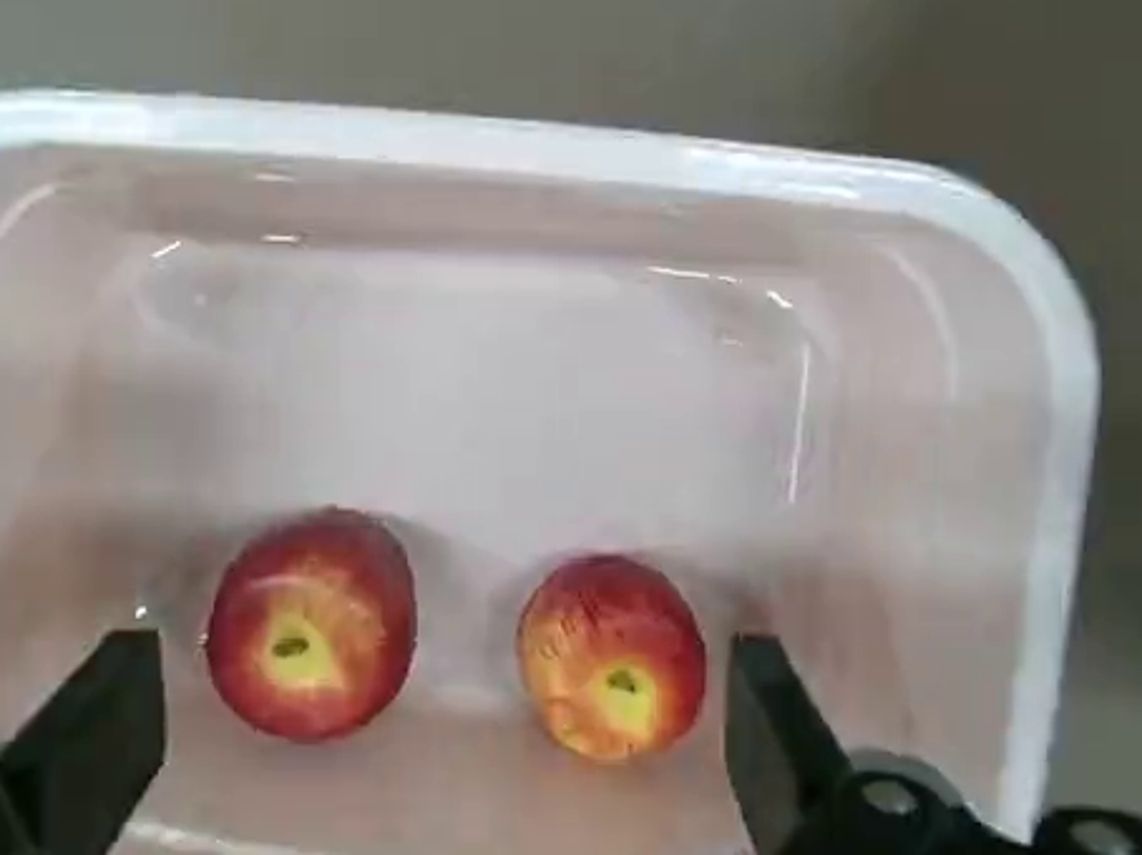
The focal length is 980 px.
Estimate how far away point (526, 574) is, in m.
0.39
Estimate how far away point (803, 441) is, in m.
0.39
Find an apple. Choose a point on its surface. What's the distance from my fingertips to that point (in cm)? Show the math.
Where the fingertips would meet: at (450, 650), depth ≈ 15.6 cm
Apple: at (310, 622), depth ≈ 32.2 cm
Forward = object depth - fingertip depth = 32.2 - 15.6 = 16.6 cm
Right of the fingertips ≈ -5.5 cm
Down from the fingertips ≈ 4.5 cm
Distance = √(forward² + right² + down²) = √(16.6² + (-5.5)² + 4.5²) = 18.1 cm
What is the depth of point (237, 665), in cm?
32.3
